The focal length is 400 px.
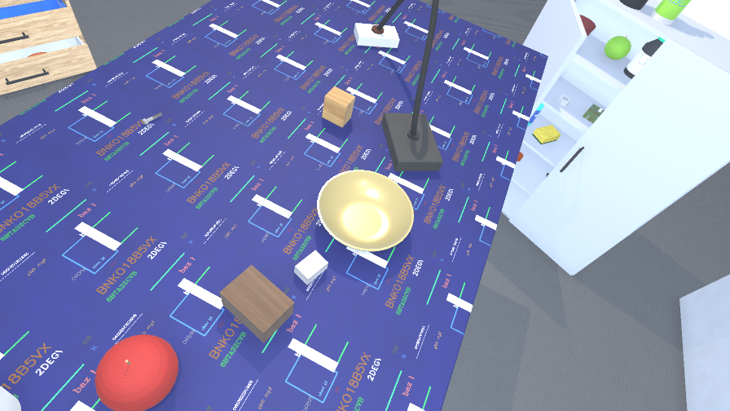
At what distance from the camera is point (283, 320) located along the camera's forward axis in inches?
20.87

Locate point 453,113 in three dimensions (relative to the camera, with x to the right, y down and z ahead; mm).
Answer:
(191, -198, 868)

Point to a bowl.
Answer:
(365, 210)

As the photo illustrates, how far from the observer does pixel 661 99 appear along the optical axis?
1.21 meters

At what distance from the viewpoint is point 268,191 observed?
0.66 m

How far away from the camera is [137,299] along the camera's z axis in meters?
0.52

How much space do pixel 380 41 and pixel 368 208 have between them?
0.48 meters

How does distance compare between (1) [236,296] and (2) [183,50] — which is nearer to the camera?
(1) [236,296]

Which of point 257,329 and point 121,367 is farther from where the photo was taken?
point 257,329

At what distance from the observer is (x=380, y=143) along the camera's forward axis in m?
0.77

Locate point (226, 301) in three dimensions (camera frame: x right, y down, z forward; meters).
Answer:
(-0.177, 0.122, 0.510)

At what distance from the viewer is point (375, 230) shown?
647mm

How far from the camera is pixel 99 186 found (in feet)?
1.98

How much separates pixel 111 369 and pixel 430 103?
72.6cm

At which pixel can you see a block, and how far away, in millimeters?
[310,267], 568 millimeters

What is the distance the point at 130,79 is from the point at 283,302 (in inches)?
21.13

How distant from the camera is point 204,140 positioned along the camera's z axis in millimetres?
692

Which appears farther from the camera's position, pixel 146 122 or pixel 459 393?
pixel 459 393

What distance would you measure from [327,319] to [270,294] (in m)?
0.09
